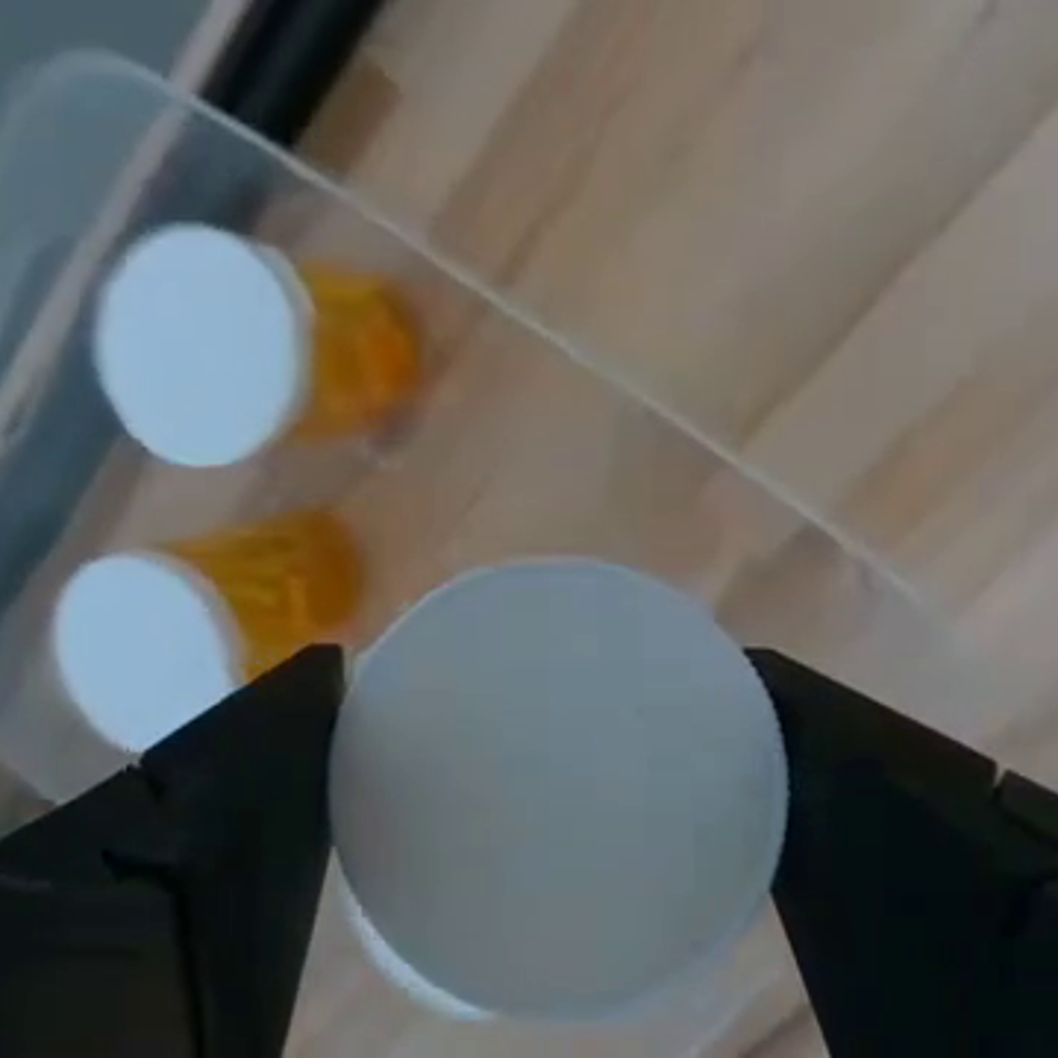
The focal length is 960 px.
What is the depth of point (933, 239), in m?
0.194
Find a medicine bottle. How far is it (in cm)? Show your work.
Pixel: (551, 771)
Edge pixels: (330, 792), (786, 792)
Apparent size = 786 - 330 = 456 px
Physical size ≈ 4.2 cm
Distance = focal length · physical size / apparent size = 960 · 4.2 / 456 = 8.8 cm
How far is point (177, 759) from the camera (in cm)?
7.6
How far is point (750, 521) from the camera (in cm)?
21.8
